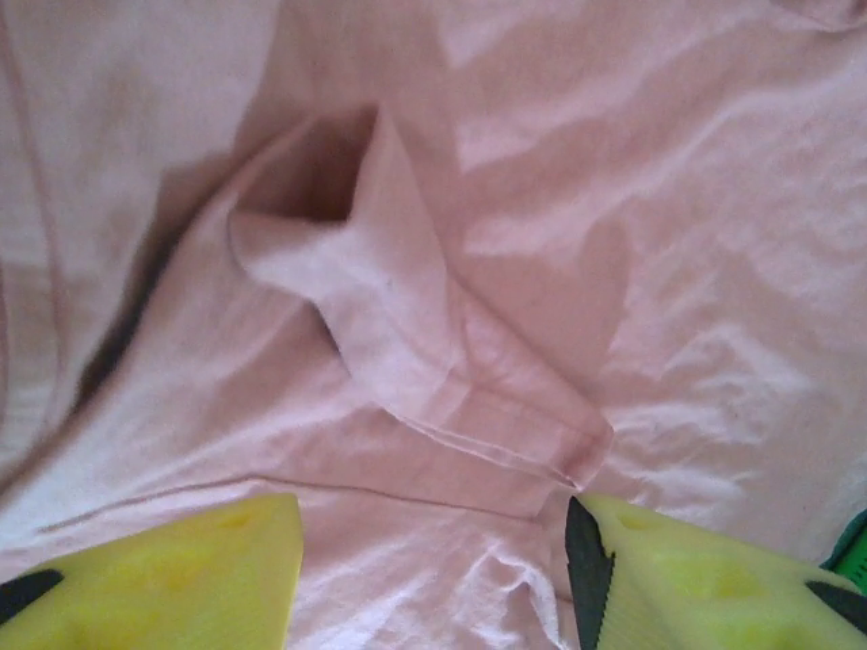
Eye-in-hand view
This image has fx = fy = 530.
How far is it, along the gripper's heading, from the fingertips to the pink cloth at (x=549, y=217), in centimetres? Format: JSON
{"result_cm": 12.7}
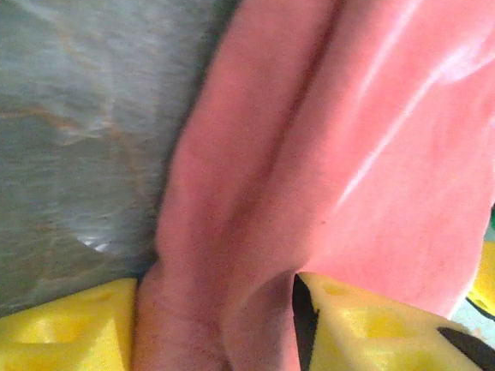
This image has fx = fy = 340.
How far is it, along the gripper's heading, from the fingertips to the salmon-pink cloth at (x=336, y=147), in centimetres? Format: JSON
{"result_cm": 1.5}
